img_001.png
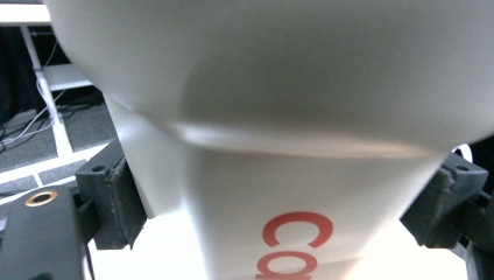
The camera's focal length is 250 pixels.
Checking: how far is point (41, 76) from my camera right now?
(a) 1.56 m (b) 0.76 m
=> (a)
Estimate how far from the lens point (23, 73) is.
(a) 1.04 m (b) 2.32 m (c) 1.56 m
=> (c)
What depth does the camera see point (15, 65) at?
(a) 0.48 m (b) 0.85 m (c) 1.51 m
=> (c)
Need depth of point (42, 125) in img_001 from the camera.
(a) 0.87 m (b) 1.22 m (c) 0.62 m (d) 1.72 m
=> (d)
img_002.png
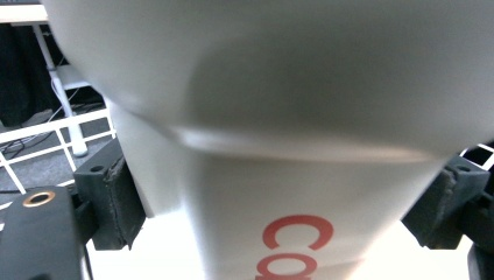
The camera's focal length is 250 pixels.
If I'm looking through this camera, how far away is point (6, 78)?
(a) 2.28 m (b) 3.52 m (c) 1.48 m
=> (c)
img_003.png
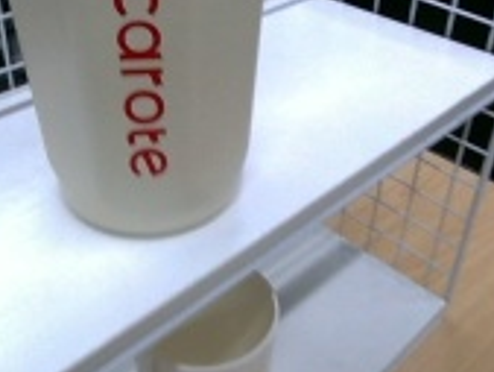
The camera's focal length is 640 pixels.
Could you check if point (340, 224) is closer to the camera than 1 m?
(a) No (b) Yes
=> (b)
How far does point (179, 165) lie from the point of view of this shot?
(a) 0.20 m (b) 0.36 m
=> (a)
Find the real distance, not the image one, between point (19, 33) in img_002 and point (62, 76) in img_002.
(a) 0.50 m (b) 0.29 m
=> (b)
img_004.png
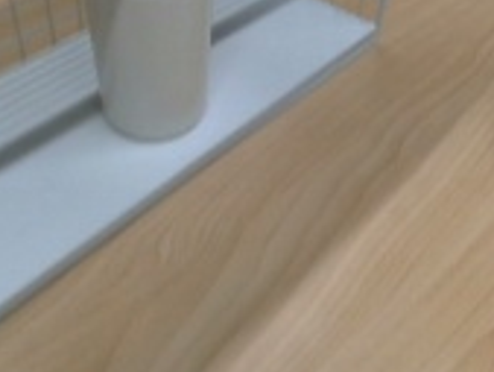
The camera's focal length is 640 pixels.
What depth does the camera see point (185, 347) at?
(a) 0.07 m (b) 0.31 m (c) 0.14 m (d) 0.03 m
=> (b)
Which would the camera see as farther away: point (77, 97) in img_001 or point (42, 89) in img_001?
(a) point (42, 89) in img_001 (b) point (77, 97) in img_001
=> (b)
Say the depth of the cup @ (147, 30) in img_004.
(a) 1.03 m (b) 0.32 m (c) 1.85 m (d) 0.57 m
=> (b)
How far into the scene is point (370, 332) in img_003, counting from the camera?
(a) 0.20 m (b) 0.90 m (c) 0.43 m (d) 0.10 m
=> (c)
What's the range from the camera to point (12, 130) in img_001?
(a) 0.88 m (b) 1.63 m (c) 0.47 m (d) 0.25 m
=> (b)
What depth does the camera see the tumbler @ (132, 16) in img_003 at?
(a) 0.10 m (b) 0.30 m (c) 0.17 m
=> (c)
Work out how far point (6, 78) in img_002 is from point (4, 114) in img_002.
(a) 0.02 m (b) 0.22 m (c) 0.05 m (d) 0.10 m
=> (b)
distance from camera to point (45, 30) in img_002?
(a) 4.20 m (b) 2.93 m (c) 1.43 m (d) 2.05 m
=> (c)
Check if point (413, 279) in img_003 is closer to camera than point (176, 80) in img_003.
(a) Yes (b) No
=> (b)
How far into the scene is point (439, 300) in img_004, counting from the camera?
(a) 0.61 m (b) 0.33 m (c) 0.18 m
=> (b)
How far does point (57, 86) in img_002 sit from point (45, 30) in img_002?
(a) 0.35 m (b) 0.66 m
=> (a)
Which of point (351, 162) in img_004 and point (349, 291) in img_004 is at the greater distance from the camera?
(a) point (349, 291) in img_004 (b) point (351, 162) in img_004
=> (b)
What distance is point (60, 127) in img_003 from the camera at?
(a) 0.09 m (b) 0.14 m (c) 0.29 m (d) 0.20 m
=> (d)
